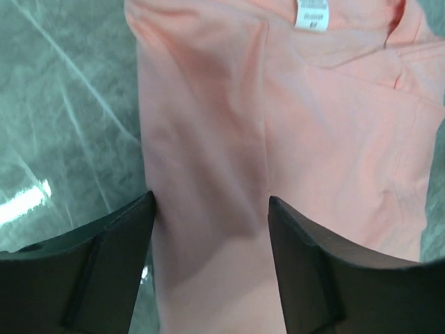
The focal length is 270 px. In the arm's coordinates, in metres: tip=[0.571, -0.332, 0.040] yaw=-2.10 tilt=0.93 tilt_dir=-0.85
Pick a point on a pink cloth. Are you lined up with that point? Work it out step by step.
Pink cloth: pixel (229, 125)
Spot straight below the gripper: (203, 198)
Offset right in the picture ≈ 0.015 m
Offset up in the picture ≈ 0.044 m
Picture right, in the arm's axes = (cos(yaw), sin(yaw)) = (cos(-2.10), sin(-2.10)) = (-0.505, -0.863)
Picture up, in the arm's axes = (-sin(yaw), cos(yaw)) = (0.863, -0.505)
Move = offset right · picture right + offset up · picture up = 0.015 · (-0.505, -0.863) + 0.044 · (0.863, -0.505) = (0.030, -0.035) m
Goal = tip + move = (0.571, -0.332) + (0.030, -0.035) = (0.601, -0.367) m
Length of the move = √(0.030² + (-0.035)²) = 0.046 m
Lined up (within 0.02 m)? 0.046 ≥ 0.02, so no
